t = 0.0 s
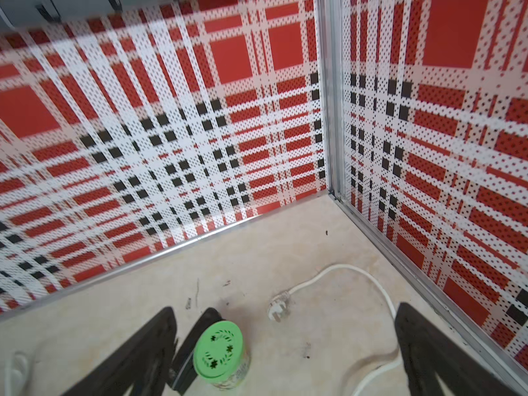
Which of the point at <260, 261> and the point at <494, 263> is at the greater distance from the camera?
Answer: the point at <260, 261>
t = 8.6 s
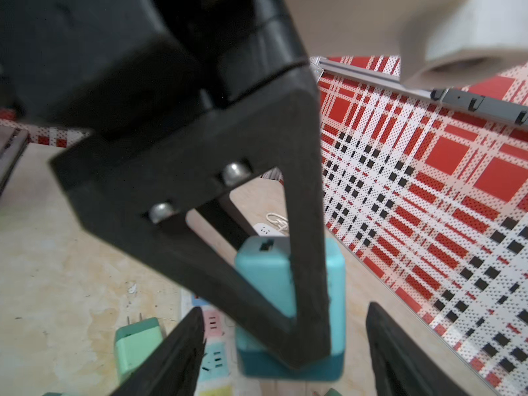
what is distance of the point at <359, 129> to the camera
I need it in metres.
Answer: 0.695 meters
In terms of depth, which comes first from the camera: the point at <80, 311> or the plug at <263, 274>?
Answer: the plug at <263, 274>
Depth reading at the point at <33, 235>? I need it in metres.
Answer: 0.345 meters
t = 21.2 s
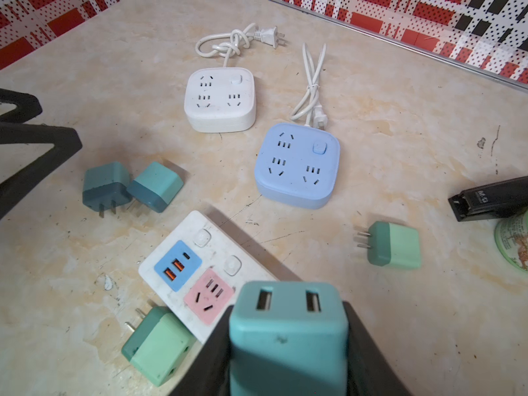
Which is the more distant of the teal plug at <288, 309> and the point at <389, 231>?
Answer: the point at <389, 231>
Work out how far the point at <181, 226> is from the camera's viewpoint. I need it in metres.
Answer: 0.240 meters
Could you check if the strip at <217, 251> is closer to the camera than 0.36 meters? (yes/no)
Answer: yes
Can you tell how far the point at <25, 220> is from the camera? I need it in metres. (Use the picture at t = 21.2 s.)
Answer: 0.289 meters
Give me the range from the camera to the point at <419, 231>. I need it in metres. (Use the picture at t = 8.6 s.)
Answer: 0.559 meters
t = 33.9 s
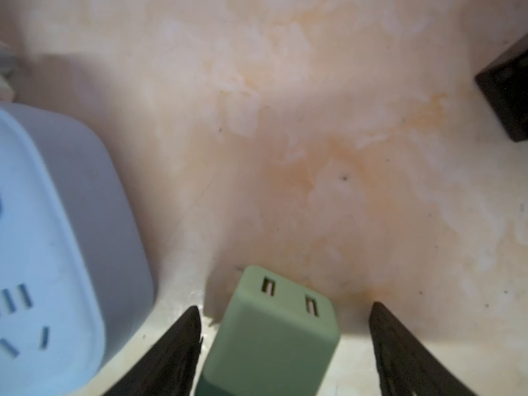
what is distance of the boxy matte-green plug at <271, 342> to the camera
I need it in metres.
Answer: 0.073 meters
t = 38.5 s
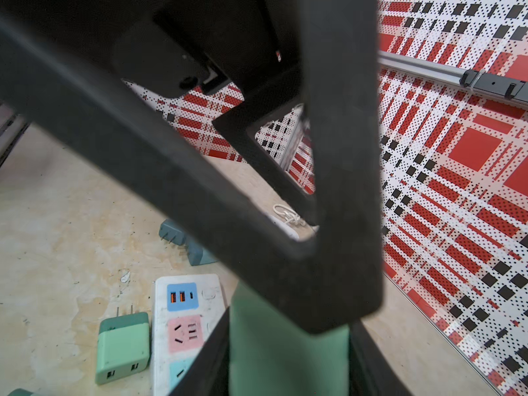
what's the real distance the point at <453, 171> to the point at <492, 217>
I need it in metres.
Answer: 0.120 meters
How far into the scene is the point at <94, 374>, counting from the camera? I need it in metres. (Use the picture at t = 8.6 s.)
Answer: 0.239 meters
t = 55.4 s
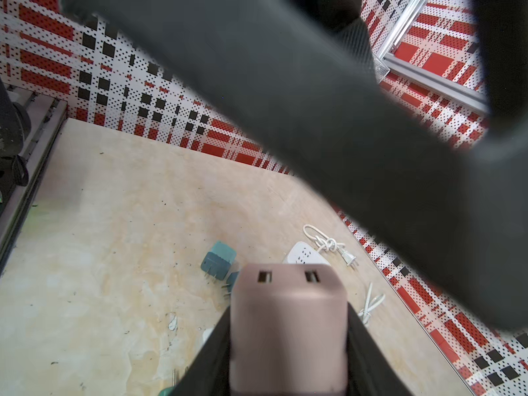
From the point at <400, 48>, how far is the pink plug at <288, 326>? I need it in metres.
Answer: 0.867 meters
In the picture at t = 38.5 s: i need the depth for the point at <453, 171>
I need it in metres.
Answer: 0.485 meters
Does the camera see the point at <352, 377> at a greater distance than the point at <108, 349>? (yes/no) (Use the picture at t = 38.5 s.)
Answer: no
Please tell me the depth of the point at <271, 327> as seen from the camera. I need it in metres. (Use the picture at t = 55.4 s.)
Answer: 0.075 meters
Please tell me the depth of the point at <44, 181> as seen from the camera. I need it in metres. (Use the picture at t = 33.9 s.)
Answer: 0.074 meters
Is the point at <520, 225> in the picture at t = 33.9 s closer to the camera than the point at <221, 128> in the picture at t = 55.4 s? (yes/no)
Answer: yes
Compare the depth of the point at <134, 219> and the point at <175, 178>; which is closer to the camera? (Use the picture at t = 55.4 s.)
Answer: the point at <134, 219>
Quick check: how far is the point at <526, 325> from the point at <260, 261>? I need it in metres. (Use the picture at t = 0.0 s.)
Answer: 0.407 meters
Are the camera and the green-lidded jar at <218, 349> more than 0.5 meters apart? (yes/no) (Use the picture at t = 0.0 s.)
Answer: no
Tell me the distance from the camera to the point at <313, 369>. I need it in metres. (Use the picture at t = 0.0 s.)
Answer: 0.306 meters
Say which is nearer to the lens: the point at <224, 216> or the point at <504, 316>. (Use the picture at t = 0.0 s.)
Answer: the point at <504, 316>
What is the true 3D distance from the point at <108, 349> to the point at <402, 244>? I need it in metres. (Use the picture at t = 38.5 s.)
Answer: 0.636 meters
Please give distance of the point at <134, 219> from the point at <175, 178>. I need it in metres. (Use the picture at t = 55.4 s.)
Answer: 0.140 meters
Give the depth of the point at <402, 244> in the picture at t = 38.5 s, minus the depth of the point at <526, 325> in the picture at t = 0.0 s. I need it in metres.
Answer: 0.321 meters
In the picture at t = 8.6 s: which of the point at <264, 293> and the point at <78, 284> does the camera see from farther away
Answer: the point at <78, 284>
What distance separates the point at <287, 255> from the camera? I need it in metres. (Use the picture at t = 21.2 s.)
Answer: 0.250 meters
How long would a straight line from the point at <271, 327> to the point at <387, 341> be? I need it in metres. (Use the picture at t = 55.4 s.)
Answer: 0.484 meters
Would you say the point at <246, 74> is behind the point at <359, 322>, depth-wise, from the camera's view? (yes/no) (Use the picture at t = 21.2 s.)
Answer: yes
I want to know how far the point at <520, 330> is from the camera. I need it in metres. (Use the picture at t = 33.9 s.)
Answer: 0.087 meters
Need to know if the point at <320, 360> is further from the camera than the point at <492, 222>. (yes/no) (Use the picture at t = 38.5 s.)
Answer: no
